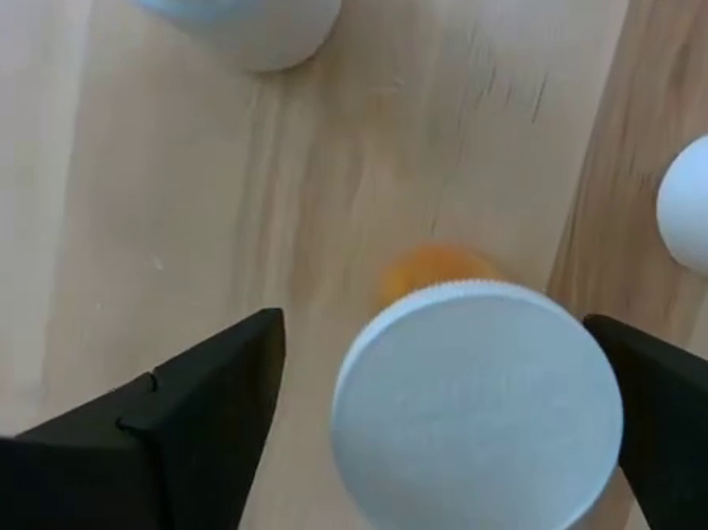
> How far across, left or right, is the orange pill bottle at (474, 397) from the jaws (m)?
right 0.002
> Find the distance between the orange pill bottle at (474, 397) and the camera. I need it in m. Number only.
0.076
